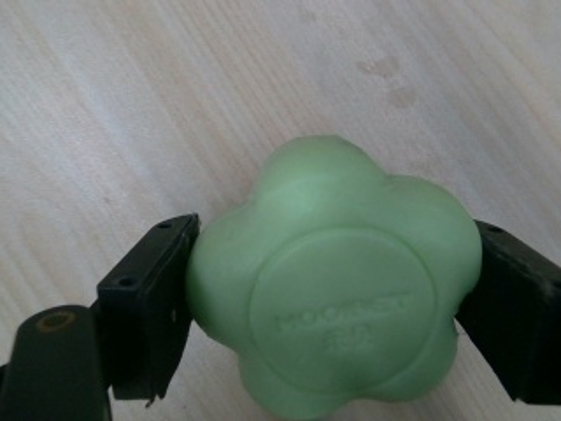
Which one is more distant from the lens: the pale green flower-shaped soap bar at (335, 297) or the point at (404, 23)?
the point at (404, 23)
What is the depth value of the point at (4, 171)?
around 11.5 centimeters
What depth would a depth sensor at the camera report for the point at (335, 320)?
around 6.8 centimeters
